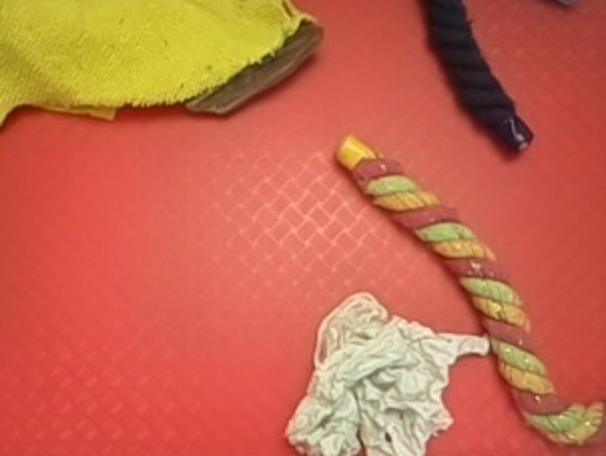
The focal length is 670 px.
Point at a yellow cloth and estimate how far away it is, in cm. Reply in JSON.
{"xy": [79, 35], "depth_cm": 26.6}
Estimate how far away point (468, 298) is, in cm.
28.7
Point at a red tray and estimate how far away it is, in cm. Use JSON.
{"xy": [159, 290], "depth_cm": 28.6}
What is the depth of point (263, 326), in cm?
28.6
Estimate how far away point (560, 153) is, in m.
0.296
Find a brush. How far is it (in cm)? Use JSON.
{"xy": [259, 69], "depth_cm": 27.8}
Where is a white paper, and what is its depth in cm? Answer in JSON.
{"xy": [376, 382], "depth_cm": 25.6}
